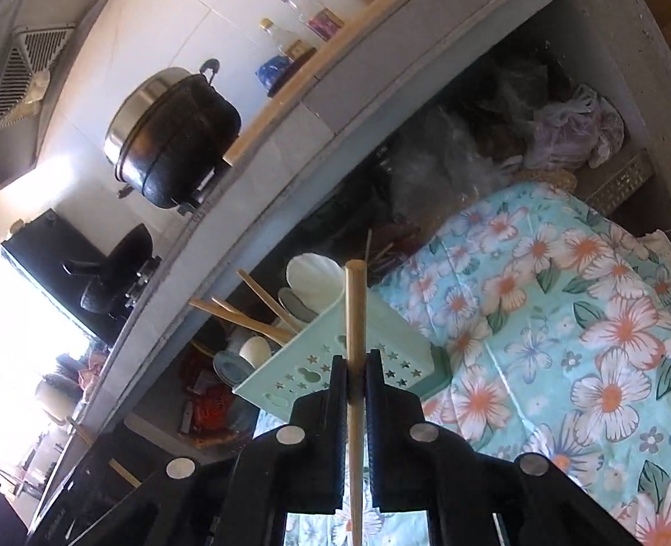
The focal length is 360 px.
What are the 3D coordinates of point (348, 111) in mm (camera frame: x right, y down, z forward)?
(13, -178, 366)

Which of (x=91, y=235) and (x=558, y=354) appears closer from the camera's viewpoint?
(x=558, y=354)

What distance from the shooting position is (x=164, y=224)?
1120 mm

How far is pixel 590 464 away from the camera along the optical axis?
16.4 cm

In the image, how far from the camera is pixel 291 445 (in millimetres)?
65

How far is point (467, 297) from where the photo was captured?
1.206ft

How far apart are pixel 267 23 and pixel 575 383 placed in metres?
0.932

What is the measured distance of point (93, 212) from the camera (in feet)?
3.650

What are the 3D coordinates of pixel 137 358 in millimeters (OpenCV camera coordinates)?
(-404, 171, 628)

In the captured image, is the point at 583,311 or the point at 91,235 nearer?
the point at 583,311

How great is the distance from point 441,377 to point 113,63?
48.14 inches

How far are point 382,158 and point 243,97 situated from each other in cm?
42.3

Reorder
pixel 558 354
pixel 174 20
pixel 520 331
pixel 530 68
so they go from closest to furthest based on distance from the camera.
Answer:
pixel 558 354, pixel 520 331, pixel 530 68, pixel 174 20

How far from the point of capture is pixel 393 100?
38.2cm

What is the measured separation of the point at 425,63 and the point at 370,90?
0.068 meters

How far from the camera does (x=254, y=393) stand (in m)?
0.358

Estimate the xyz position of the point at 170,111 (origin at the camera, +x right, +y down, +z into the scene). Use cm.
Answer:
(-31.1, -29.9, 56.5)

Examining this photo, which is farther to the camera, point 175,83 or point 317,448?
point 175,83

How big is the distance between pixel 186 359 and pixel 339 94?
41.10 inches

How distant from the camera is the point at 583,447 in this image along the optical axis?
0.177 metres

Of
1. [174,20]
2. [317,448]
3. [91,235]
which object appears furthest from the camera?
[91,235]

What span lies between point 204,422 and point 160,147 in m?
0.780

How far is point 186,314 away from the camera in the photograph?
1.790 ft
